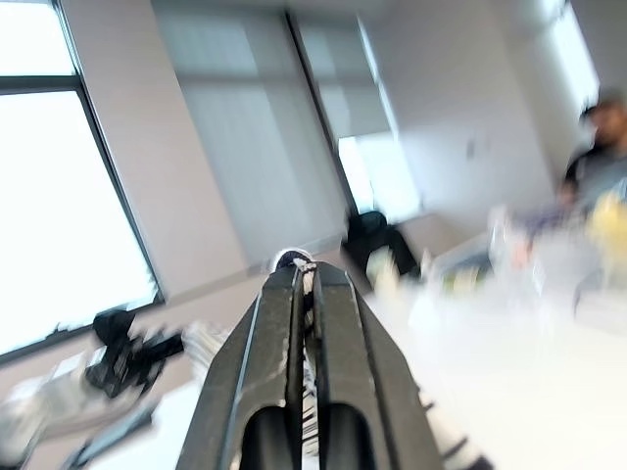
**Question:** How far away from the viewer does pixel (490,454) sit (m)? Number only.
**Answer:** 0.253

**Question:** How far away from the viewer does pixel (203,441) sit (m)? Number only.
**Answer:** 0.053

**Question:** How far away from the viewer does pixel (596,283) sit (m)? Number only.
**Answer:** 0.402

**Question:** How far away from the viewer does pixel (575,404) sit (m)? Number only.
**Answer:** 0.262

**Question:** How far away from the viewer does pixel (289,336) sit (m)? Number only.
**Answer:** 0.063

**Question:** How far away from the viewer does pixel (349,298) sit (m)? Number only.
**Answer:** 0.070

